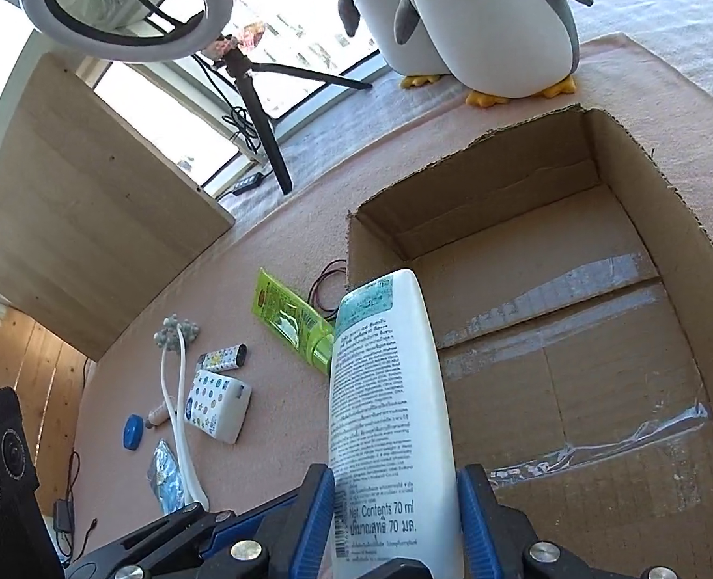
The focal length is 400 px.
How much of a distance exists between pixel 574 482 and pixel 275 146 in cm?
46.2

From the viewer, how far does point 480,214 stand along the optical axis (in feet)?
0.83

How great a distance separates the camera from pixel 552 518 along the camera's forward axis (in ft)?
0.49

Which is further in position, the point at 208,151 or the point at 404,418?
the point at 208,151

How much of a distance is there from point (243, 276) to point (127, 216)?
0.26m

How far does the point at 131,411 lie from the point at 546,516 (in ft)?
1.90

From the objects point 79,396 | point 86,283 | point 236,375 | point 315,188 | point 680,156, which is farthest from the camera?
point 79,396

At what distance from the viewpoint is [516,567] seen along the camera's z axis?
0.196ft

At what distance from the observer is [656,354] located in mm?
157

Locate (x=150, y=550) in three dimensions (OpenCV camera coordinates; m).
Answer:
(-0.086, 0.097, 0.119)

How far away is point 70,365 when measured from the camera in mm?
804

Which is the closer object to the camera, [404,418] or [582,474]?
[404,418]

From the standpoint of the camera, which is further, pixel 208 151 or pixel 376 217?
pixel 208 151

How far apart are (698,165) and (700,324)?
134mm

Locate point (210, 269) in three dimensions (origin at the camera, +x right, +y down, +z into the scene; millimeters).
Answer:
(-201, -33, 533)

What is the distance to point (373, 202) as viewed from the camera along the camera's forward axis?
0.25 meters

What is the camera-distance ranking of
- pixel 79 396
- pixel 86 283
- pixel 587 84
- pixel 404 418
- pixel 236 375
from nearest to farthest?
pixel 404 418 < pixel 587 84 < pixel 236 375 < pixel 86 283 < pixel 79 396

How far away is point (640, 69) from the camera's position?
252mm

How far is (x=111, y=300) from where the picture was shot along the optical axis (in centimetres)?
65.9

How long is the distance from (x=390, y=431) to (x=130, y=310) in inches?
28.15

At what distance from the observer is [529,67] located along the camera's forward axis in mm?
274

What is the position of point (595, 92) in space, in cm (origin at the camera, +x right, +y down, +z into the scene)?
(19.3, -18.1, 27.1)

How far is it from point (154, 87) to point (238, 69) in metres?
0.17
